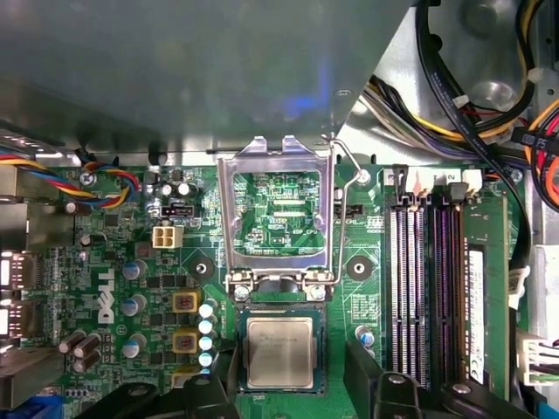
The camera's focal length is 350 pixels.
does the cpu sit closer to the lens than pixel (120, 129) does
No
